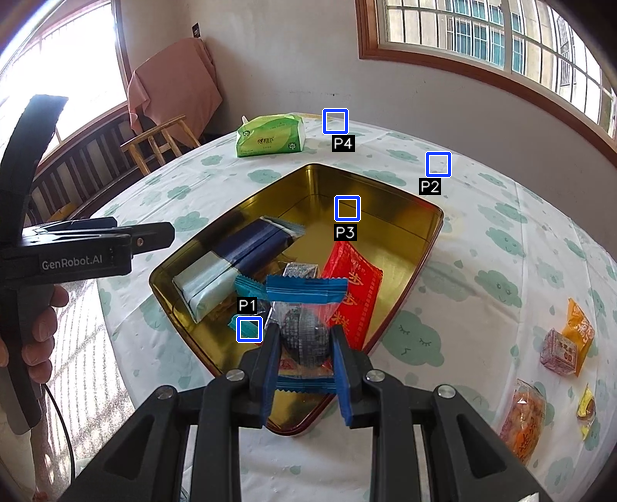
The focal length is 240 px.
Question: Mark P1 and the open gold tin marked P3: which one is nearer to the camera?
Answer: Mark P1 is the nearer one.

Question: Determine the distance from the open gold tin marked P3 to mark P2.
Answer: Roughly 25.9 centimetres.

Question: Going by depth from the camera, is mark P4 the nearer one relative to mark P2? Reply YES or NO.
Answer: NO

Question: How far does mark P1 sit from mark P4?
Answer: Around 64.1 centimetres.

